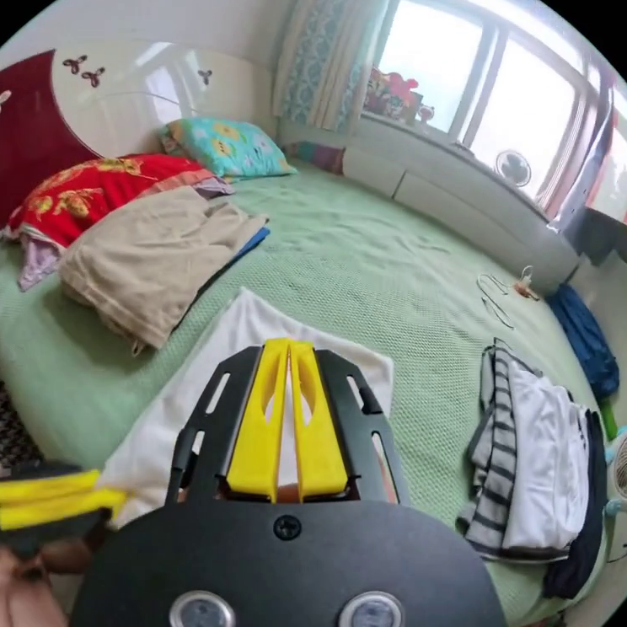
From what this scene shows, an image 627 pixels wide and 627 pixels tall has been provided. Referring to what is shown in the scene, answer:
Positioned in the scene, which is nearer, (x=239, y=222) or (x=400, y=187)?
(x=239, y=222)

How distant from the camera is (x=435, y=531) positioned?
0.036m

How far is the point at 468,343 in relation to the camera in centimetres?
41.3

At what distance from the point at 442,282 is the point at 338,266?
12.82 inches

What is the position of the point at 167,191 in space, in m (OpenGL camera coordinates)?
(-0.280, 0.252, -0.383)

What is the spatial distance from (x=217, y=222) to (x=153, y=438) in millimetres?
358

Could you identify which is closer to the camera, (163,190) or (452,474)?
(452,474)

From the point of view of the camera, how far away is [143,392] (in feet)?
0.656

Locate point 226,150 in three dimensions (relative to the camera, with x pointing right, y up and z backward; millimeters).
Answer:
(-279, 564, -671)

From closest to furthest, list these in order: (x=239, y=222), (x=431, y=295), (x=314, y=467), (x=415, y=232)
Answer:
1. (x=314, y=467)
2. (x=239, y=222)
3. (x=431, y=295)
4. (x=415, y=232)

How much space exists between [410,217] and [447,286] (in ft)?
2.051

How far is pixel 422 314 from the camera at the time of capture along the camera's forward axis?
16.92 inches

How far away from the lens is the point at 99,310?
0.691ft

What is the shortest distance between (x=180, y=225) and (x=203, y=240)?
6.3cm

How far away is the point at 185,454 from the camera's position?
0.057 meters

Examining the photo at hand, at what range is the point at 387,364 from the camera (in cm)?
30.0

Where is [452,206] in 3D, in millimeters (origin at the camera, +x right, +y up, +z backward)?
(805, 636, -1180)

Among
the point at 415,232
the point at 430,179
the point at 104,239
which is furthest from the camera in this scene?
the point at 430,179

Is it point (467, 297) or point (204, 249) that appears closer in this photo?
point (204, 249)

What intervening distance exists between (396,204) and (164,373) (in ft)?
4.284

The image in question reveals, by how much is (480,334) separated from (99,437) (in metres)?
0.667

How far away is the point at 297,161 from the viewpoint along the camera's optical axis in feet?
4.196

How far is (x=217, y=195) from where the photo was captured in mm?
611
